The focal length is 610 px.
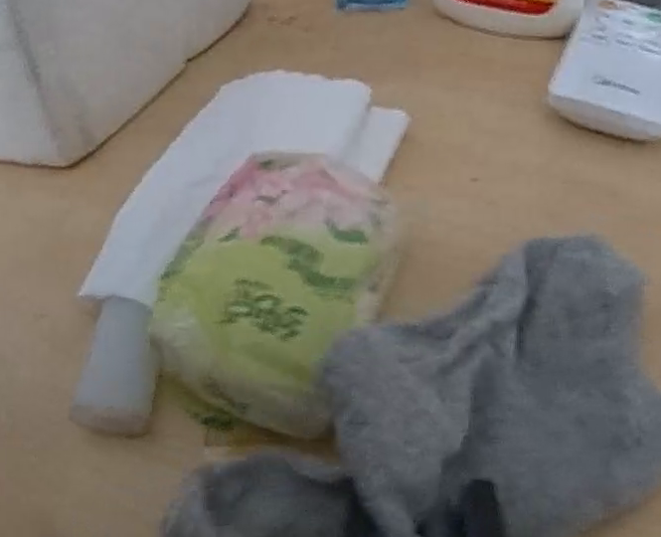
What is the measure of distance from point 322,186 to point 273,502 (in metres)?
0.082

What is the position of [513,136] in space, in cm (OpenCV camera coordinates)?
(6.8, -5.2, 22.2)

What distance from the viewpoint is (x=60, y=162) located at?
234 mm

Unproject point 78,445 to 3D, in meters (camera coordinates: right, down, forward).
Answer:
(-0.068, 0.044, 0.147)

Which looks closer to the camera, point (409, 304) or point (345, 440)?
point (345, 440)

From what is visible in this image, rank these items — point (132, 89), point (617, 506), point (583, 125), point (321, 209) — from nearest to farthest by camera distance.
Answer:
point (617, 506) → point (321, 209) → point (583, 125) → point (132, 89)

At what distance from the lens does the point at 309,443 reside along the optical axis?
0.138 metres

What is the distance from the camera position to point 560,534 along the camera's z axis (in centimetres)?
11.3

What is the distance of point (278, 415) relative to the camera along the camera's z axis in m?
0.133

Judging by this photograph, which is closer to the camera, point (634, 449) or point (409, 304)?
point (634, 449)

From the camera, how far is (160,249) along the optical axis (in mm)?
175

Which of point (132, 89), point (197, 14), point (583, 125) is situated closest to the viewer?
point (583, 125)

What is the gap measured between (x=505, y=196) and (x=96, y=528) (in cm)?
15.9

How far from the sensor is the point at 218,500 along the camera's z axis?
4.78 inches

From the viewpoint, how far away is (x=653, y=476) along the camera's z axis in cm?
11.7

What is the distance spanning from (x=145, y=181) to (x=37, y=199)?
60 millimetres

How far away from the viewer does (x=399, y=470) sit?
0.353 ft

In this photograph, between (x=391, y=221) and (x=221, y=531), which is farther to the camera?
(x=391, y=221)

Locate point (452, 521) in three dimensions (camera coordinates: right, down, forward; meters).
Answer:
(0.022, 0.046, 0.103)

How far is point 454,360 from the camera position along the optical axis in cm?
13.0

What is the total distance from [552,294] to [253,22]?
9.92 inches

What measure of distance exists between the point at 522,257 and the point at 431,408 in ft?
0.189

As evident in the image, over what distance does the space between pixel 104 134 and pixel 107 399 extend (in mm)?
139
